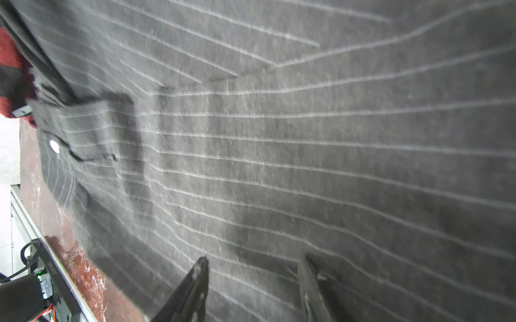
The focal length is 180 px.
To bring the fingertips to the pinstripe cloth at <300, 126>, the gripper must move 2.3 cm to the right, 6.4 cm up and 1.8 cm forward.
The approach-axis offset between the TCP and the white button at <54, 145> is 12.5 cm.
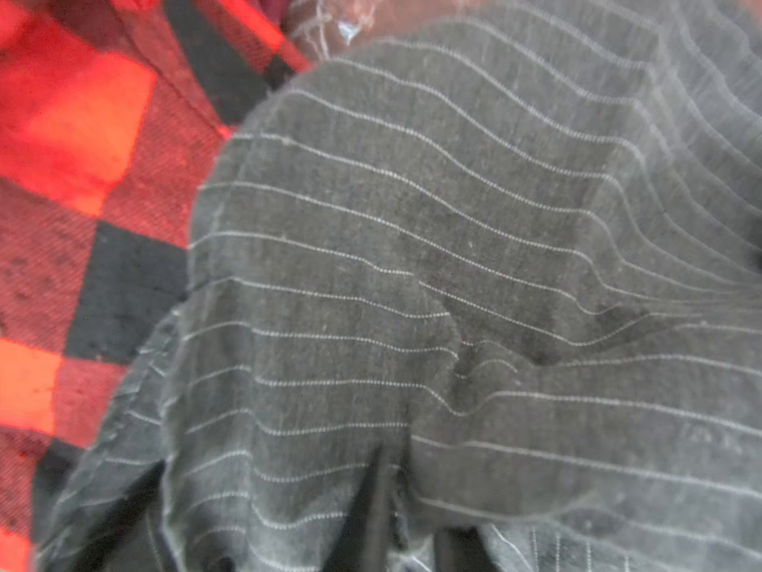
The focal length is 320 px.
To bring the fingertips to the cloth at <103, 94>, the gripper must move 7.3 cm to the left, 9.1 cm up and 2.7 cm forward.
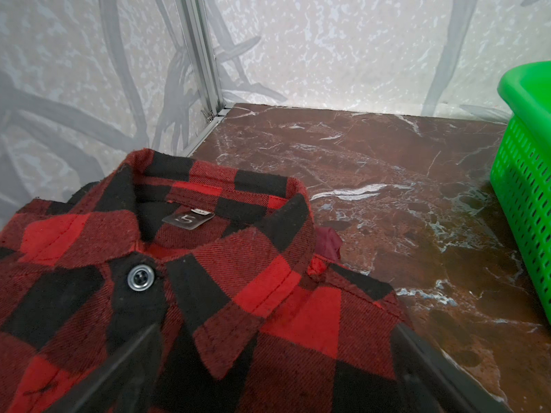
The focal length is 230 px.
To bring the fingertips to the green basket at <549, 182>, the gripper must move 18.7 cm to the right, 3.0 cm up and 8.3 cm forward.
